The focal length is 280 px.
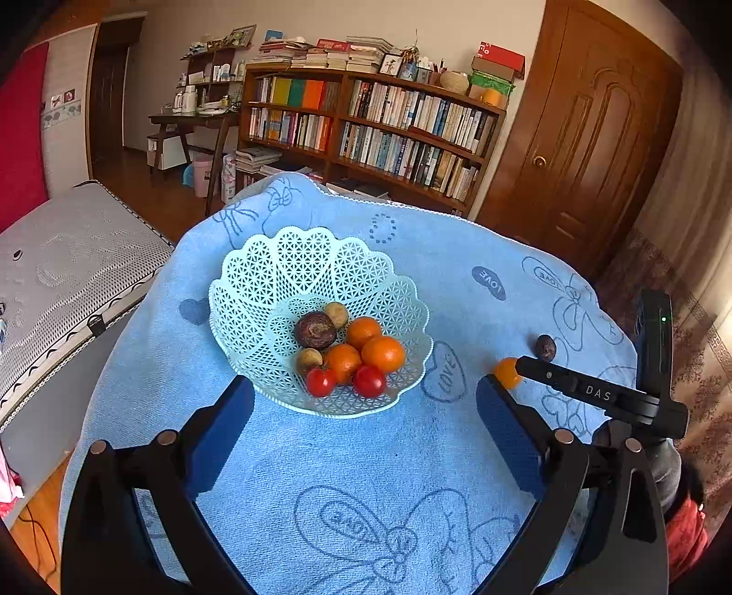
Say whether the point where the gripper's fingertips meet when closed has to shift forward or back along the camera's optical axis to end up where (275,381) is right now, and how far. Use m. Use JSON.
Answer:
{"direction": "forward", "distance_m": 0.102}

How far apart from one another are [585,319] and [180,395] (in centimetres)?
66.2

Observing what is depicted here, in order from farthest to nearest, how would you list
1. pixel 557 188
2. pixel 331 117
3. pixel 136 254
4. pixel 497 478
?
pixel 331 117 → pixel 557 188 → pixel 136 254 → pixel 497 478

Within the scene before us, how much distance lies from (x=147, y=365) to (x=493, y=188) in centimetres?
159.8

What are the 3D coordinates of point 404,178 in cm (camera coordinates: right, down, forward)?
(21.9, -64.0, 138.0)

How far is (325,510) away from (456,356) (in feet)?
0.743

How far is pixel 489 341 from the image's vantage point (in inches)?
13.85

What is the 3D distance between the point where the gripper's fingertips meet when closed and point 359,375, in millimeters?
108

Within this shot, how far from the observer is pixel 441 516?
18.2 cm

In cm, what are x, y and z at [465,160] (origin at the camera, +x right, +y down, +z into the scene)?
(48.8, -66.8, 116.8)

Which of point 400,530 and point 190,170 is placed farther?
point 190,170

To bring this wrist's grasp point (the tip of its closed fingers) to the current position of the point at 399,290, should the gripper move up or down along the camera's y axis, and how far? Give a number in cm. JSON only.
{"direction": "up", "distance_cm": 4.6}

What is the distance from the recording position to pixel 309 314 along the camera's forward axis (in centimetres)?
27.6

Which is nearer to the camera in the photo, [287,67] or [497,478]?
[497,478]

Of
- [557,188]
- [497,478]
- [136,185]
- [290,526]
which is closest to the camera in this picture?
[290,526]

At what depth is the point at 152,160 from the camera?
214.5 centimetres

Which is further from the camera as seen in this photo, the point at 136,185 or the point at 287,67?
the point at 136,185

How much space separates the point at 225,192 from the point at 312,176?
2.735ft

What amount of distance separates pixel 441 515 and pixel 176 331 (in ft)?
0.916

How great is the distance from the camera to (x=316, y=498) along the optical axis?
0.180 m

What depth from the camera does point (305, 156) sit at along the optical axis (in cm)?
168.1

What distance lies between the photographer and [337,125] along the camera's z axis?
4.412ft

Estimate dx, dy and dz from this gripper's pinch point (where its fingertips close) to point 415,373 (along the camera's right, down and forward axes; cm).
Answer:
(4.8, 3.2, 11.9)

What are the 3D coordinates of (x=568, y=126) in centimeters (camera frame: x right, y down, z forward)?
(104.4, -88.0, 93.2)

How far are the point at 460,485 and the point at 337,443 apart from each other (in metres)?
0.121

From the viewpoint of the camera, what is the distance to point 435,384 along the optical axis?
0.936ft

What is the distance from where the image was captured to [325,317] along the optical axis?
0.280 metres
